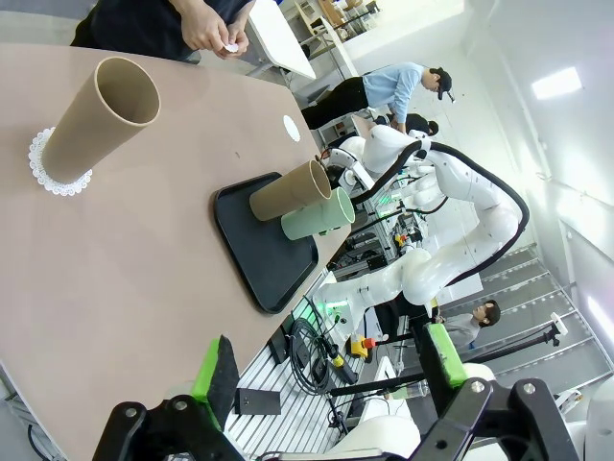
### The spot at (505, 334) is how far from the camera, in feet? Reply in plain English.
The camera is separated from the spot at (505, 334) by 12.0 ft.

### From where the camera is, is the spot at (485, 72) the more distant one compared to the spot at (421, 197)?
Yes.

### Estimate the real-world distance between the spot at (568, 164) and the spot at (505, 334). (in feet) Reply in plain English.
In the real scene, the spot at (568, 164) and the spot at (505, 334) are separated by 7.0 ft, point to point.

